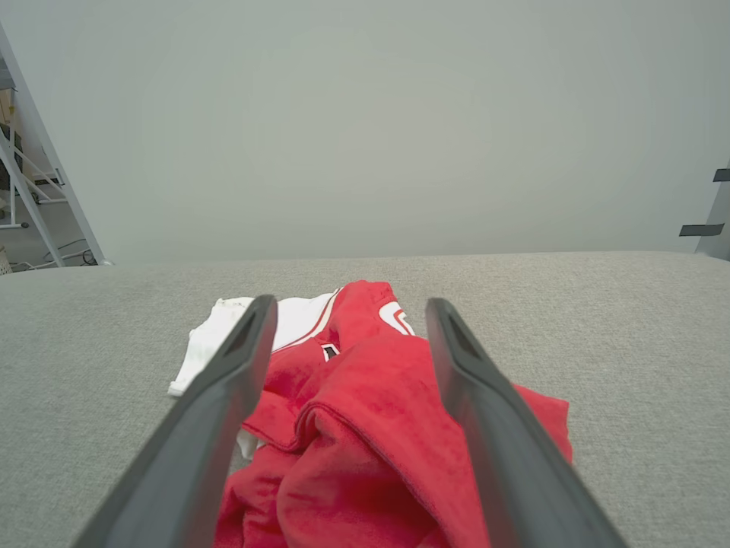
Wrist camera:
Is the surface at [39, 97] less than 10in from the camera?

No.

What is the Euclidean distance between the surface at [39, 97] and the surface at [588, 230]?

39.8in.

What's the z-distance of the surface at [269, 493] from the camera?

6.0in.

Please estimate how far the surface at [493, 26] lies from the surface at [72, 469].

26.0in.

depth of the surface at [315, 504]

5.3in.

The surface at [588, 230] and the surface at [72, 469]: which of them is farther from the lens?

The surface at [588, 230].

Need depth of the surface at [493, 26] from the camera.

20.3in.

What's the depth of the surface at [368, 150] in this frame?

24.3in.

